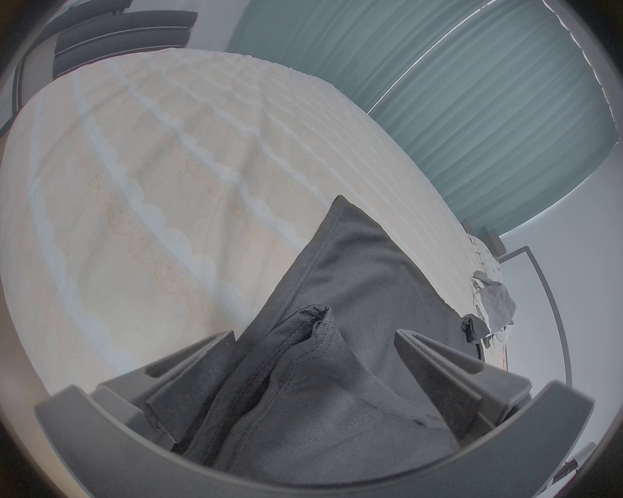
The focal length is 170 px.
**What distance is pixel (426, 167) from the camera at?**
124.2 cm

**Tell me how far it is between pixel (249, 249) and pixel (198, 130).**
15.5 cm

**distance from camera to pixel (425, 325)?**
21.7 cm

